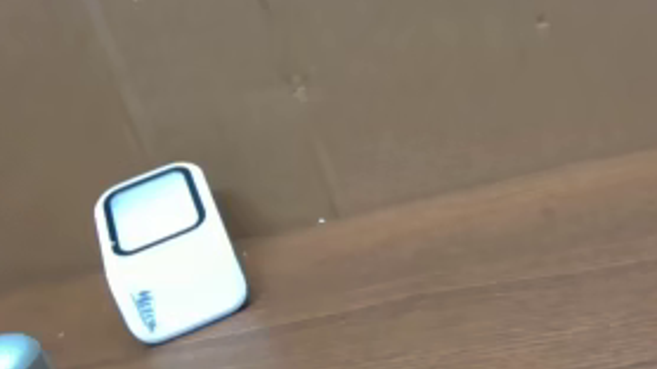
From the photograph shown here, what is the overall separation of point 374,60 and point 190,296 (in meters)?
0.23

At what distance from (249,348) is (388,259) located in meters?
0.12

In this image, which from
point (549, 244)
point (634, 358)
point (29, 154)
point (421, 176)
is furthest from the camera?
point (29, 154)

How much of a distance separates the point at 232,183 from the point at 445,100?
0.20 meters

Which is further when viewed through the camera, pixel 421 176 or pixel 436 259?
pixel 421 176

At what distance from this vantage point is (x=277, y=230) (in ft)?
2.21

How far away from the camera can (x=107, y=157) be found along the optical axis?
2.233 ft

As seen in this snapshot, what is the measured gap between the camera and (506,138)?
1.985ft

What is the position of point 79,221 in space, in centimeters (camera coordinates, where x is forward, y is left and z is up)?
(71.5, 23.2, -3.5)

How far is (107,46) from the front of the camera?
0.64 meters

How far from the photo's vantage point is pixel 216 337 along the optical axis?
1.740 ft

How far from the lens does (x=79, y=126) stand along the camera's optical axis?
0.67 m

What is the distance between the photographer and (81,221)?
71.5 cm

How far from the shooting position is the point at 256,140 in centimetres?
64.6

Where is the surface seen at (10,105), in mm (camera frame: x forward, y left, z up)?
(677, 277, 68)

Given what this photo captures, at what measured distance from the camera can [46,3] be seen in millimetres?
632

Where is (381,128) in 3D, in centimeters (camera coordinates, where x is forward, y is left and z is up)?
(62.2, -4.3, 4.4)

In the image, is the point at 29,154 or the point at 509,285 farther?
the point at 29,154

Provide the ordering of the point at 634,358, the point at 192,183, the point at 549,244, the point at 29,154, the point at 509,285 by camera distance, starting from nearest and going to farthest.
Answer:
the point at 634,358 < the point at 509,285 < the point at 549,244 < the point at 192,183 < the point at 29,154

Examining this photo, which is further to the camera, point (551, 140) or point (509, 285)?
point (551, 140)

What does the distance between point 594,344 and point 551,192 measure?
19.5cm

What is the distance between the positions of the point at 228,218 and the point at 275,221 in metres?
0.04

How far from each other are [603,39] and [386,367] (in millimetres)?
298
